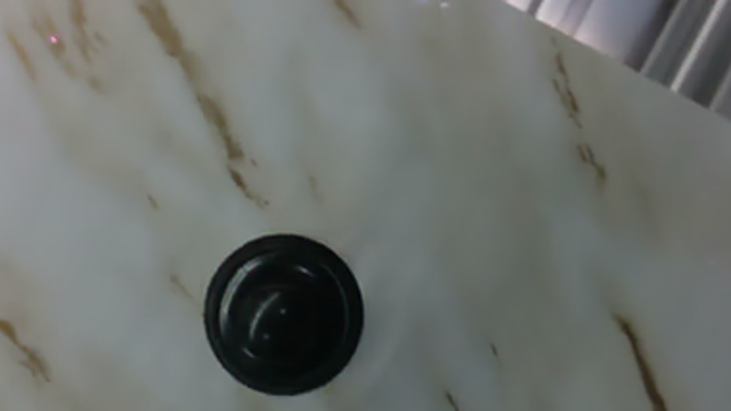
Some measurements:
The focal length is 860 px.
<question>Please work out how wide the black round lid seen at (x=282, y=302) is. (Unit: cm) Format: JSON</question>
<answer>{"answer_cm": 6.2}</answer>
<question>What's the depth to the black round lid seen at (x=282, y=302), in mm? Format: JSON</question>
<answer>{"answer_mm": 312}</answer>
